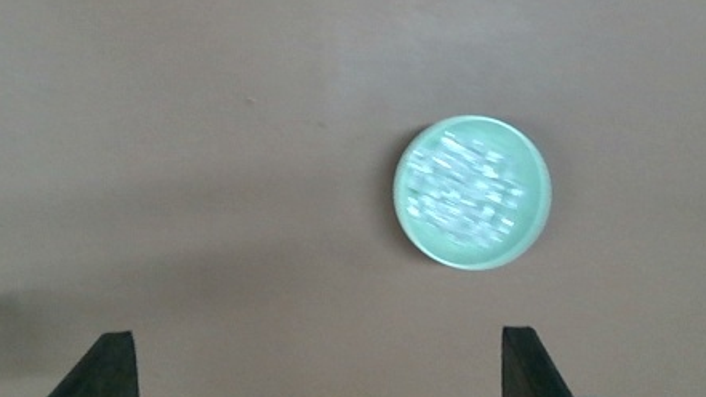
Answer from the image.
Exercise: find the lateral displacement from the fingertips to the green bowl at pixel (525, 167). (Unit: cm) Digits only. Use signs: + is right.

17

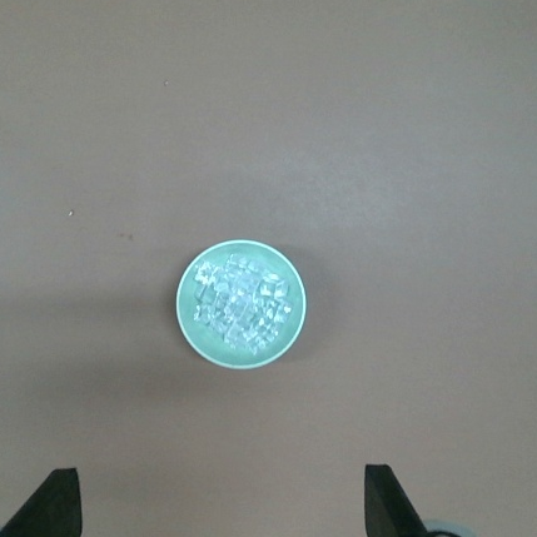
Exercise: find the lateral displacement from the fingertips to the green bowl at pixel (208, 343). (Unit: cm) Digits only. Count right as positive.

-4

